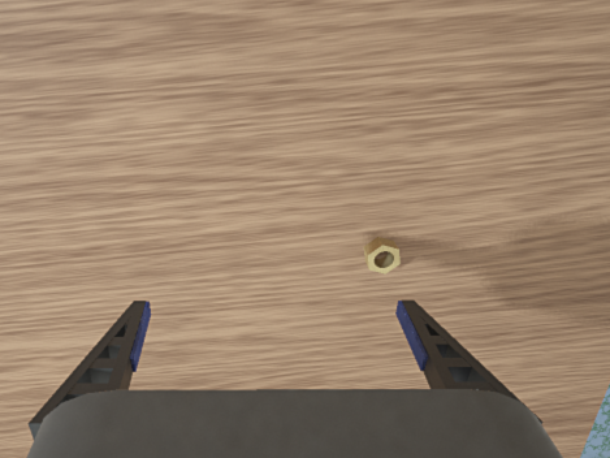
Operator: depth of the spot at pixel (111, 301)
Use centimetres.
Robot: about 23.7cm
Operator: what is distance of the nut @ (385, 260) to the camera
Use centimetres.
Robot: about 24.5cm
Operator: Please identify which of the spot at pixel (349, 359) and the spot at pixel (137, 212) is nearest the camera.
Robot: the spot at pixel (137, 212)
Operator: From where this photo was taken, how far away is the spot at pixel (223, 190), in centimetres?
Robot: about 21.3cm
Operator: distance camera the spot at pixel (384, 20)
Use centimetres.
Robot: about 18.5cm
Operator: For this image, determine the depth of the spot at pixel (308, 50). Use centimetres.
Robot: about 18.6cm
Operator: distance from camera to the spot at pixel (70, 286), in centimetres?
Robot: about 22.9cm
